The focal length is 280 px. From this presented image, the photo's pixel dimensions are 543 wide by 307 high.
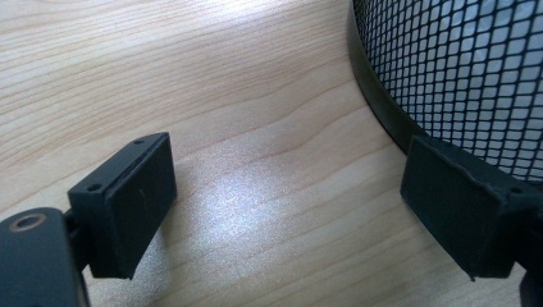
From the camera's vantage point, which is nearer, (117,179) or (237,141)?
(117,179)

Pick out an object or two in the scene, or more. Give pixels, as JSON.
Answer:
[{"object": "mesh bin", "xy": [461, 77]}]

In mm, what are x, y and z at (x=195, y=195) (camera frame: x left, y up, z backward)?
(28, -15, -101)

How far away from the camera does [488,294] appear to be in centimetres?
8.3

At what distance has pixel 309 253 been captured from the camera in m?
0.092

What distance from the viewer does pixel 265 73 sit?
12.3 centimetres

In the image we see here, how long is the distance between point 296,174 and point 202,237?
0.130 ft

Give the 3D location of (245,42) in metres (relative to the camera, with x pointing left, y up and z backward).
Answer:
(0.012, 0.052, -0.130)

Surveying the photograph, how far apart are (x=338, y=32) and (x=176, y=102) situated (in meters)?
0.083

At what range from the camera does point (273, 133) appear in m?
0.111

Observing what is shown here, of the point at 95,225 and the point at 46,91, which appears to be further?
the point at 46,91

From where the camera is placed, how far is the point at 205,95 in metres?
0.118

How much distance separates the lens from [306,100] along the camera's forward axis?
0.384ft

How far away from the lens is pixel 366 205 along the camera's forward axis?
0.325 ft

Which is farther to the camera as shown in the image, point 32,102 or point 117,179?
point 32,102

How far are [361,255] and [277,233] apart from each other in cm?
2.9

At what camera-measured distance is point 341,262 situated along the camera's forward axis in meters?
0.091

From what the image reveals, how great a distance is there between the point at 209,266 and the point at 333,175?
0.054 m
